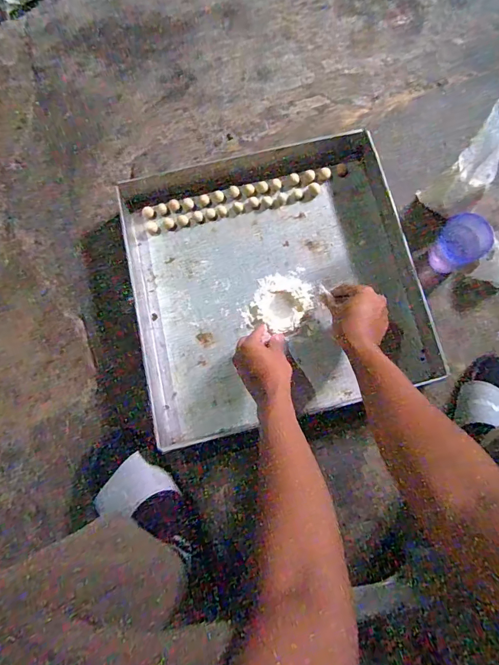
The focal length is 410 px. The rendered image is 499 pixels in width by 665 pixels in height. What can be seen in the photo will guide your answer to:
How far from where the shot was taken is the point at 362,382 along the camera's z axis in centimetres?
52.6

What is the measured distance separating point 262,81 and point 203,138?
0.165 meters

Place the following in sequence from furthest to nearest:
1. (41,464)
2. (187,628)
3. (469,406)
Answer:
1. (41,464)
2. (469,406)
3. (187,628)

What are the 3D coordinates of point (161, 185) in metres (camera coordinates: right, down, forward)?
(-0.160, -0.273, 0.756)

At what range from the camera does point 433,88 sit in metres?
0.749

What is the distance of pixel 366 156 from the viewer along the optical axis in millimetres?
689

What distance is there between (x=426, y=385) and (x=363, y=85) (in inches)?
23.07

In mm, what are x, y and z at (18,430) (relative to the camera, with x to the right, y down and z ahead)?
(-380, 159, 732)

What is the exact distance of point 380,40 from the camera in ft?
2.539

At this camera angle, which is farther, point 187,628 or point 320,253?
point 320,253

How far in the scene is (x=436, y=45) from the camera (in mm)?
763

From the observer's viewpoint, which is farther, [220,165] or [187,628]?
[220,165]

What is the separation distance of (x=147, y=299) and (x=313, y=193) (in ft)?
1.147

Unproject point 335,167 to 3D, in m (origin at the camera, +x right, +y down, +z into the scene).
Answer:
(0.156, -0.300, 0.715)

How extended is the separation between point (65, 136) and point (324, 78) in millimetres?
515

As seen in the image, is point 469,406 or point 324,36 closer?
point 469,406

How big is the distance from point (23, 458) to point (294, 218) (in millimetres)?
605

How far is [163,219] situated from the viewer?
747 millimetres

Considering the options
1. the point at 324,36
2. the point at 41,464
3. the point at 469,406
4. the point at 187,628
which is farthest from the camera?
the point at 324,36

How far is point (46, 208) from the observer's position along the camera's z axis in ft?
2.556

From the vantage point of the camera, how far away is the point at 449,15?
77.1 centimetres

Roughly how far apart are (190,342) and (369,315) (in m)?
0.307

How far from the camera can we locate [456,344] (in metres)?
0.668
